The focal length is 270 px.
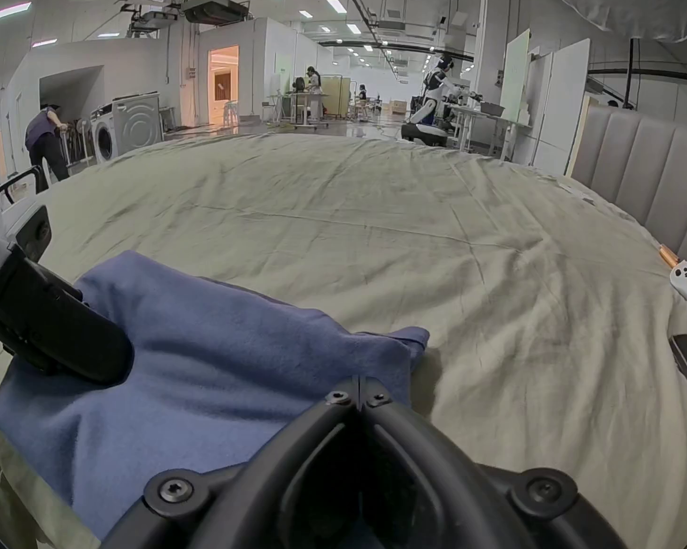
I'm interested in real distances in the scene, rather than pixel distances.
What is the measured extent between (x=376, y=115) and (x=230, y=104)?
3.66 metres

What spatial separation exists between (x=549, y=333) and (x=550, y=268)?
0.12 metres

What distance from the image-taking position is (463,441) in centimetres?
11.6

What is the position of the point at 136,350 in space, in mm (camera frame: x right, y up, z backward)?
(-136, -50, -138)

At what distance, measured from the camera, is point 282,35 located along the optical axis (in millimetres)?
5103

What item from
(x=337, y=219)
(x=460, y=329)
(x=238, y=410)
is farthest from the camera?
(x=337, y=219)

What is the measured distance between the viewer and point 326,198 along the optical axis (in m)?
0.37

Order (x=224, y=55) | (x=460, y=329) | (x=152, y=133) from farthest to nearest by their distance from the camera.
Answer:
(x=224, y=55) → (x=152, y=133) → (x=460, y=329)

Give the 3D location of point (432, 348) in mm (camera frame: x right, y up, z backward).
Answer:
(59, -50, -169)

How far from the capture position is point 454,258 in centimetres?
26.0

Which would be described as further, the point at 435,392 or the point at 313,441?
the point at 435,392

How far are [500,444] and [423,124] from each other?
438.9 centimetres

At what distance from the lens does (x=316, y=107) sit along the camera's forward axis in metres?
5.49

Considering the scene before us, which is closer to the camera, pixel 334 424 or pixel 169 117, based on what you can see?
pixel 334 424

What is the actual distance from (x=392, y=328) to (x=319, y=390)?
0.08 meters

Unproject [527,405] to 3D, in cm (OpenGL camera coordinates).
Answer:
(11.3, -8.3, -12.8)

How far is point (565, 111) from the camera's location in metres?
1.72

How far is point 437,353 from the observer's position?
166 millimetres

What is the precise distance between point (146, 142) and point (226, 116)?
14.080 ft

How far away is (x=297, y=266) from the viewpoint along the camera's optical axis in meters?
0.24

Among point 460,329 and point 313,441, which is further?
point 460,329

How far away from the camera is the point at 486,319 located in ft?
0.62

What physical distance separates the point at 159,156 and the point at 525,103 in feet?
13.18
